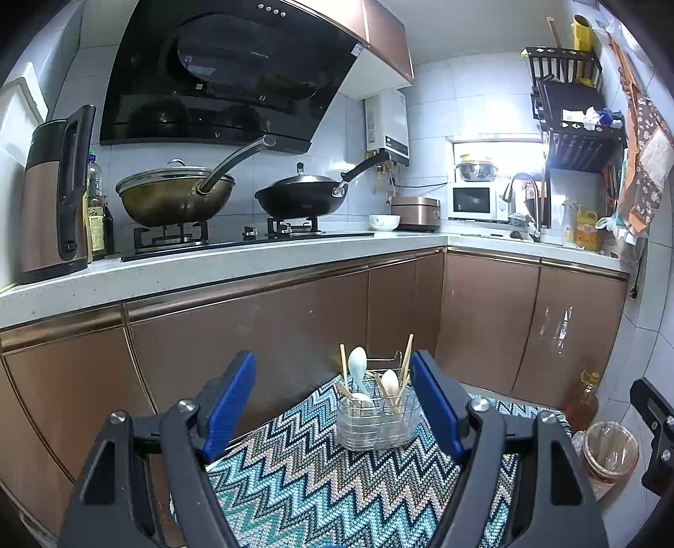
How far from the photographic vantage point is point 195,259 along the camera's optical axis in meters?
0.348

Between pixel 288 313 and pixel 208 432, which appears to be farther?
pixel 288 313

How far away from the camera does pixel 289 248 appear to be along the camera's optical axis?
18.72 inches

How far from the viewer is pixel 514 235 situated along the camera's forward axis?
1.248 m

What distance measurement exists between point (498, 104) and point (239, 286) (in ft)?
6.137

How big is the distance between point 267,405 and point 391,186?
1.630 meters

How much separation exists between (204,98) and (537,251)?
1.361 m

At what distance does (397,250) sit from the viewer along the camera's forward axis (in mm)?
758

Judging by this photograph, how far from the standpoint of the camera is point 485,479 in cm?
4.6

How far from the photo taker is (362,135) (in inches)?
56.24

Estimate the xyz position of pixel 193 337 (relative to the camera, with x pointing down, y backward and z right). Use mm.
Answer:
(86, -364, -224)

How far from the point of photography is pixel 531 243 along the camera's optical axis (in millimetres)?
827

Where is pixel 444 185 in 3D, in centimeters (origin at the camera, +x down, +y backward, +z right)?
(-66.3, -154.5, 75.1)

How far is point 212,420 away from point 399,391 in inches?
15.04

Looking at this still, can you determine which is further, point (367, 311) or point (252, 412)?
point (367, 311)

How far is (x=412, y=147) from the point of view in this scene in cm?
163.3

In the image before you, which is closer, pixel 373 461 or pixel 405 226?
pixel 373 461

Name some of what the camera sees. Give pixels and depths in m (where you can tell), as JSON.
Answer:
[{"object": "zigzag cloth", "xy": [320, 476], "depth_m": 0.333}, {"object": "bin", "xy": [611, 455]}, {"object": "brown cabinets", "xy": [261, 329], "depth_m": 0.461}, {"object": "holder", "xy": [378, 415], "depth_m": 0.368}]
